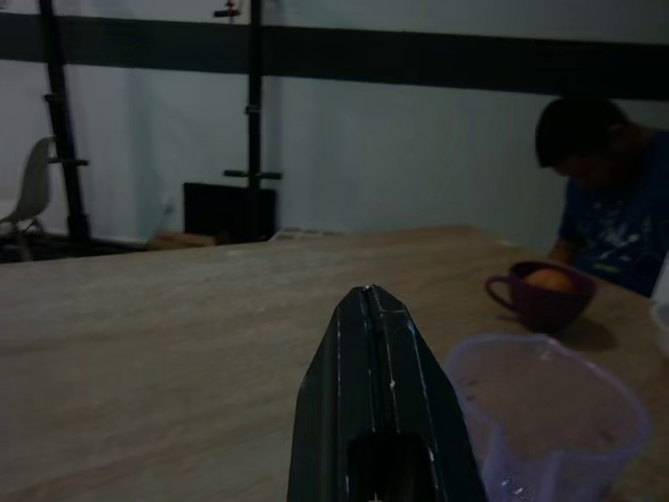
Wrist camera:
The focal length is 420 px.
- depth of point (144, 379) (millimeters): 369
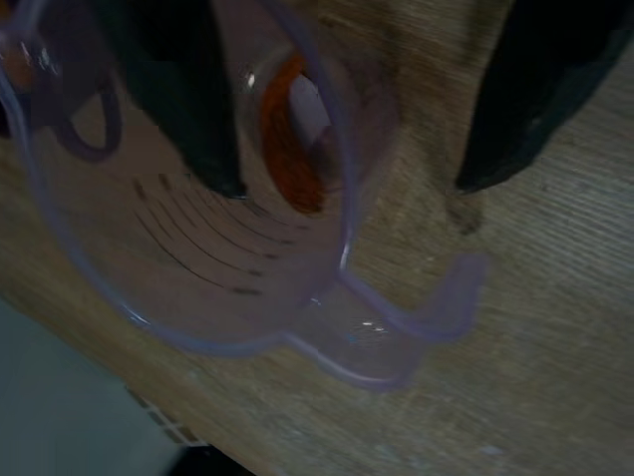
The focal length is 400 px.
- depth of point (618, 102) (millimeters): 136
